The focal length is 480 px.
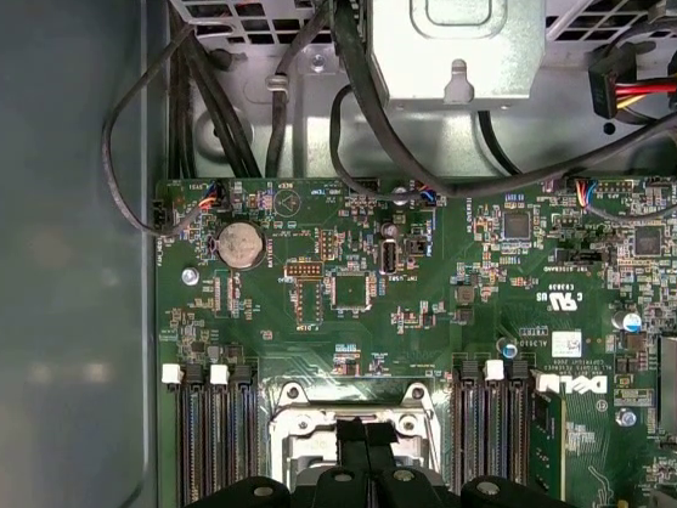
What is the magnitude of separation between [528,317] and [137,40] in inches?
8.21

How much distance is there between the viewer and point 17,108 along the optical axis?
132mm

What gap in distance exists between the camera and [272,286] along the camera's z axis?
216 millimetres

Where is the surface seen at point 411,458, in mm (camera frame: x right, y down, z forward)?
(32, 89, 207)

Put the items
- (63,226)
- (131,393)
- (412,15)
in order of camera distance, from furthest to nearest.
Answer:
(131,393)
(63,226)
(412,15)

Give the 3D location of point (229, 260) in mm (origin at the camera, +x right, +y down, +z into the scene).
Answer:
(-48, 3, 210)

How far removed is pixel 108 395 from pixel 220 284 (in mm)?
63

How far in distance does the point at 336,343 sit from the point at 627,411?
0.132m

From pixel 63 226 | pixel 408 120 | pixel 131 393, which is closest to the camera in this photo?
pixel 63 226

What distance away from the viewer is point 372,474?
11.6 centimetres

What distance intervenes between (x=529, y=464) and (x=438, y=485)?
0.391 feet

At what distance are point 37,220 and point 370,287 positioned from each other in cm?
13.0

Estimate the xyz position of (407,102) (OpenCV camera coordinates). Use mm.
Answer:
(20, -43, 137)

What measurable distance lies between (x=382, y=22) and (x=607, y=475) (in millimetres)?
212

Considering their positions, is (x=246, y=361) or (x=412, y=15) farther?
(x=246, y=361)

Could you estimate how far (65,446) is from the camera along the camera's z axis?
0.152 meters

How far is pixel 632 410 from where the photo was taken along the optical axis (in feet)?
0.699

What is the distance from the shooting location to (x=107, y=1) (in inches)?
7.06

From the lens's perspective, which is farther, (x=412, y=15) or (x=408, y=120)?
(x=408, y=120)

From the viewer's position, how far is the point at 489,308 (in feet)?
0.702

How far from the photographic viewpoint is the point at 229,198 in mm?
213

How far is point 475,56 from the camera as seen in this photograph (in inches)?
5.22
